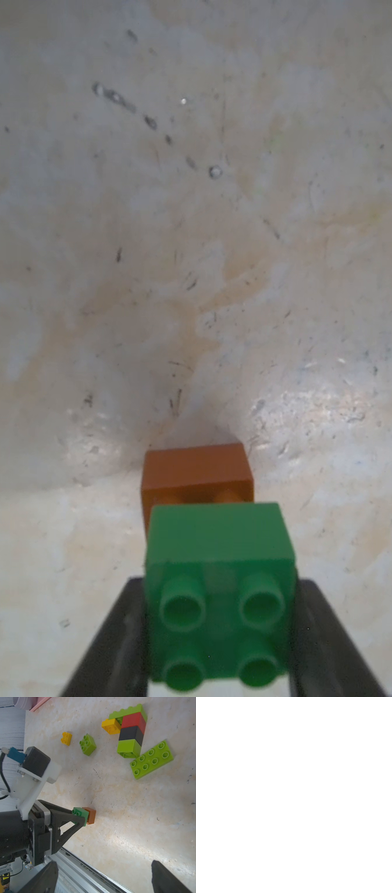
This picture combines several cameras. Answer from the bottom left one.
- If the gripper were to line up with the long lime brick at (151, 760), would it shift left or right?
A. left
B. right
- B.
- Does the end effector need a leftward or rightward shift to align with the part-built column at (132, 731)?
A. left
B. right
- B.
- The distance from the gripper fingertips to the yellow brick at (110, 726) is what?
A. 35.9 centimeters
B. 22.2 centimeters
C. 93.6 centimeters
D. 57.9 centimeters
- B.
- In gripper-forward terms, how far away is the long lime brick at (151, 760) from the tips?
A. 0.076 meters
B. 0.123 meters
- B.
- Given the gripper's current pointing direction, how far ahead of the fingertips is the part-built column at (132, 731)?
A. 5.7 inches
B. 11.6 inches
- A.
